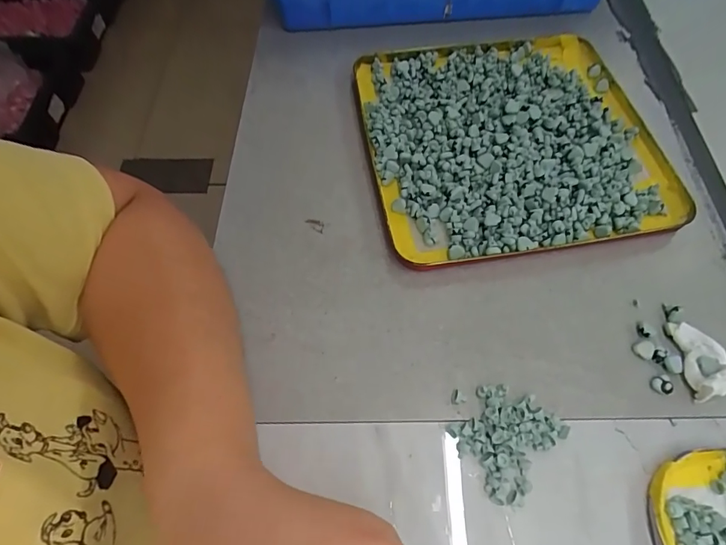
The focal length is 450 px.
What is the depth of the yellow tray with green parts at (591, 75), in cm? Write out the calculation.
Opposite edges: (381, 210), (673, 166)
True size ≈ 25.5 cm
Apparent size = √((673 − 381)² + (210 − 166)²) = 295 px
Distance = focal length × true size ÷ apparent size = 450 × 25.5 ÷ 295 = 38.9 cm
